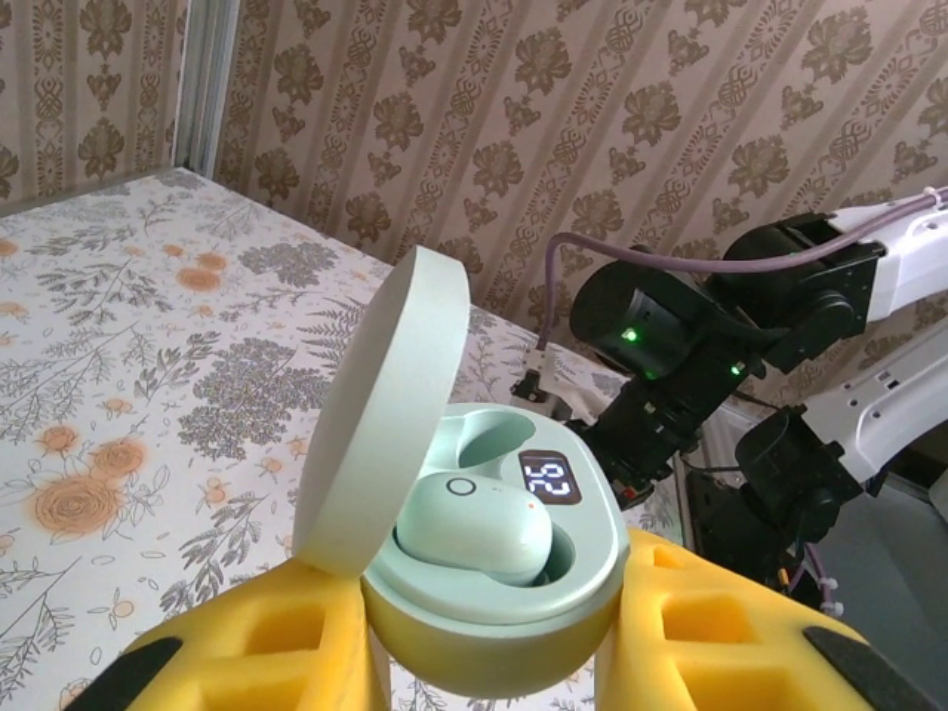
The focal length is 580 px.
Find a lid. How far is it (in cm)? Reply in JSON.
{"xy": [393, 384], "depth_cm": 6.1}
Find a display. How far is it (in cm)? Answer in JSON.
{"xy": [548, 474], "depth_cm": 9.3}
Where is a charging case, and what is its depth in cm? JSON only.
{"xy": [476, 636], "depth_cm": 6.6}
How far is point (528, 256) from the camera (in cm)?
78.1
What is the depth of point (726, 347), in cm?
36.5
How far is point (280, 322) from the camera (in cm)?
56.9
